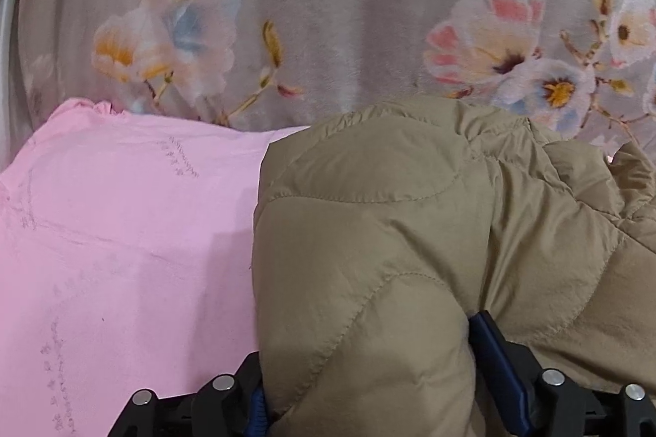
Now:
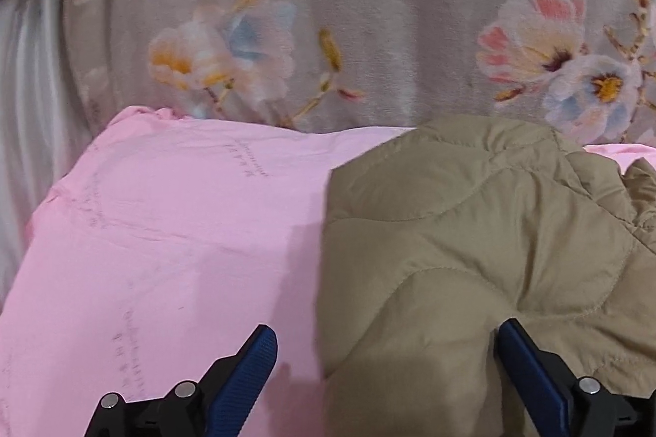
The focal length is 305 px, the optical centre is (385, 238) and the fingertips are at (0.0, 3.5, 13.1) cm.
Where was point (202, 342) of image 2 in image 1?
[123, 358]
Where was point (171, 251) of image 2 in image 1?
[95, 256]
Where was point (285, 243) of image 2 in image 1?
[211, 249]
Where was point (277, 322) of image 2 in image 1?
[199, 336]
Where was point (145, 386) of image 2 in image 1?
[72, 405]
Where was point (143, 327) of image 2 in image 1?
[68, 339]
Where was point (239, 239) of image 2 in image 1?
[164, 244]
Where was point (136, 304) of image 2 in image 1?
[62, 314]
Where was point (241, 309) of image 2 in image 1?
[164, 321]
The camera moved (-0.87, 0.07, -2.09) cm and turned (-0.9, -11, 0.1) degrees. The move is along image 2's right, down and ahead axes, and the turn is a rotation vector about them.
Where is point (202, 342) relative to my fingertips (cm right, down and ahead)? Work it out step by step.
Match in image 1: (123, 358)
Lens distortion: too large to triangulate
Depth by eye ≈ 19.2 cm
Right of the camera ≈ -13.9 cm
Down from the camera ≈ 7.9 cm
Offset = (right, down, depth) − fingertips = (-13.9, 7.9, 19.2) − (0.0, 3.5, 13.1) = (-13.9, 4.4, 6.1) cm
Would the fingertips close on that exact spot? no
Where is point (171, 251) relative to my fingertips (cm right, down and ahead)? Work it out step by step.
Match in image 1: (95, 256)
Lens distortion: too large to triangulate
Depth by eye ≈ 24.1 cm
Right of the camera ≈ -20.6 cm
Down from the camera ≈ 1.2 cm
Offset = (right, down, depth) − fingertips = (-20.6, 1.2, 24.1) − (0.0, 3.5, 13.1) = (-20.6, -2.3, 11.0) cm
Would the fingertips close on that exact spot? no
